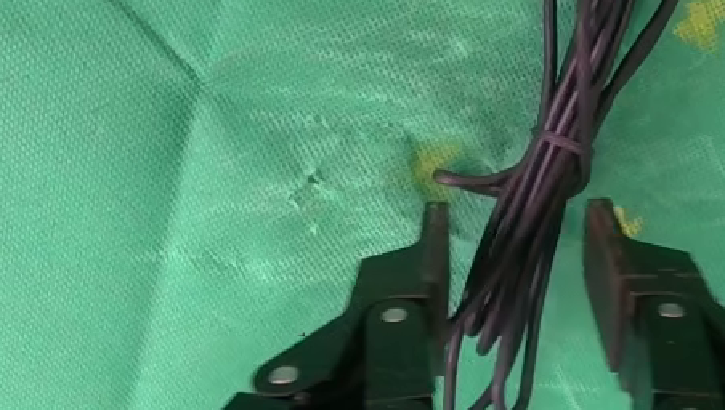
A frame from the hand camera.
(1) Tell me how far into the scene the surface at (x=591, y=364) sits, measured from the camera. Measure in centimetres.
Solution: 18.0
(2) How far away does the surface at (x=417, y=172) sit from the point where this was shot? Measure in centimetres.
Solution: 16.6
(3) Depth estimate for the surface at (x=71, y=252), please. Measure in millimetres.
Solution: 174
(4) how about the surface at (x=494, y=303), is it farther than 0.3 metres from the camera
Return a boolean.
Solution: False
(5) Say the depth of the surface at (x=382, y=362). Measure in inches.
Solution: 3.7
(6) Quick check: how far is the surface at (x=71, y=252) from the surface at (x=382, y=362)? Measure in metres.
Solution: 0.106
